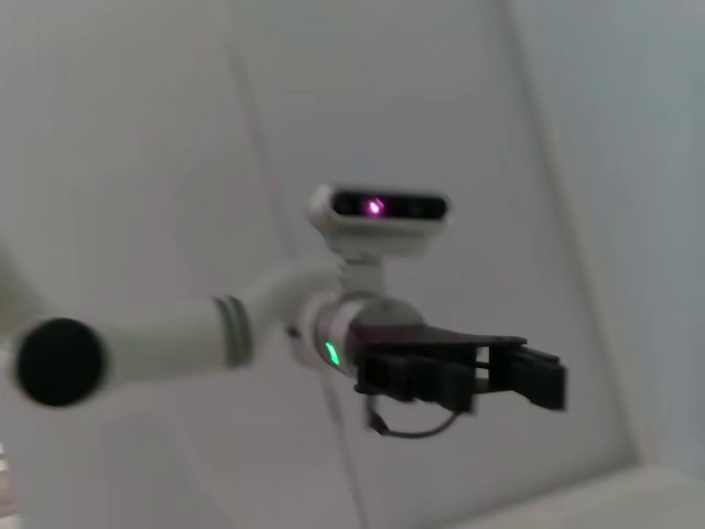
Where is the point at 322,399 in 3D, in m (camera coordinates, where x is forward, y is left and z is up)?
(0.866, 0.049, -0.173)

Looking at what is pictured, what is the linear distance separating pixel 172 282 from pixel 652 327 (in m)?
0.608

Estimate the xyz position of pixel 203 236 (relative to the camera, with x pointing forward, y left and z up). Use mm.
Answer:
(849, 199, 38)

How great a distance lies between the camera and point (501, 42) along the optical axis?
0.894 metres

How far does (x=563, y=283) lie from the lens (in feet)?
3.057

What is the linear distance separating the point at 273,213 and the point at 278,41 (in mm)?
216

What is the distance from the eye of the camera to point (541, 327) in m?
0.922

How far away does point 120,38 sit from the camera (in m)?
0.818

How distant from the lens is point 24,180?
81.9 cm

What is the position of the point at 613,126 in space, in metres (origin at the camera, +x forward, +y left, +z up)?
(0.818, -0.308, 0.170)

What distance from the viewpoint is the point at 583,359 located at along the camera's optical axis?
93.0cm

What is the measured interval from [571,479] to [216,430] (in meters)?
0.480

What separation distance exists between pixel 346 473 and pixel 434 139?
456 millimetres

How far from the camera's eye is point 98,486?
2.731 feet

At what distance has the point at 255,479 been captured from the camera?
85.1 cm

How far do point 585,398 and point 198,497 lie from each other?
20.91 inches

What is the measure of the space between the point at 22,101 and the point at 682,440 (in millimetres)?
918

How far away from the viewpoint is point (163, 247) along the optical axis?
84.1cm
